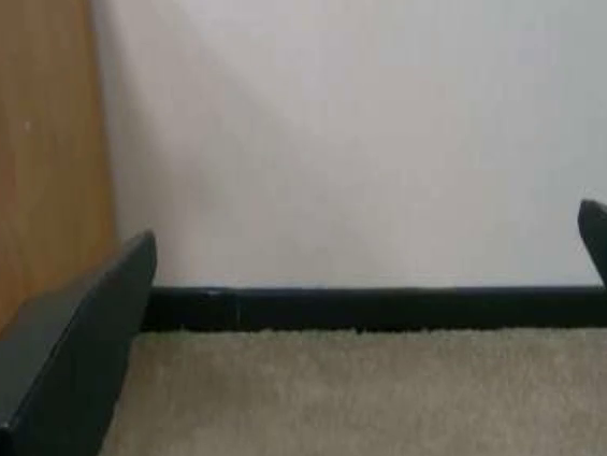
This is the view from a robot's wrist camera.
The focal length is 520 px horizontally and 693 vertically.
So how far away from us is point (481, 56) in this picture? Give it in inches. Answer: around 24.9 inches
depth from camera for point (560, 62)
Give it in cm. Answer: around 63.4 centimeters
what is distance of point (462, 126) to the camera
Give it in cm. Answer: around 66.5 centimeters
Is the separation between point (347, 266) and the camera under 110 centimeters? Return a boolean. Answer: true
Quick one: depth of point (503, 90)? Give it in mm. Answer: around 648 millimeters
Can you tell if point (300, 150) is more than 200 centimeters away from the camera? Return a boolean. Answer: false
